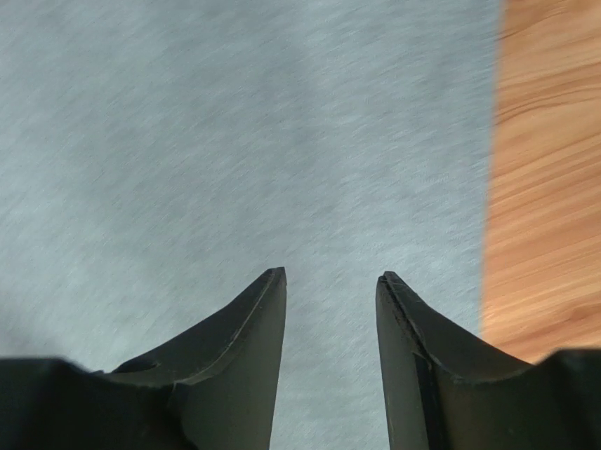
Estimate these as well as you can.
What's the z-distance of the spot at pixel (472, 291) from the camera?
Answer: 0.250 meters.
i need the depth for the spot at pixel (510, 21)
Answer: 0.214 meters.
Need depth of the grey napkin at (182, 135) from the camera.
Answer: 0.234 meters.
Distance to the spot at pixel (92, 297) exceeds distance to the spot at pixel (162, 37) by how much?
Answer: 0.038 meters.
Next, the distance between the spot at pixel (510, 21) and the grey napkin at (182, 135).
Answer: 0.172 meters.
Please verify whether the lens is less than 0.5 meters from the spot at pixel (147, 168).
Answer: Yes.
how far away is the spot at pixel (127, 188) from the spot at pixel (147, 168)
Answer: 0.016 meters.
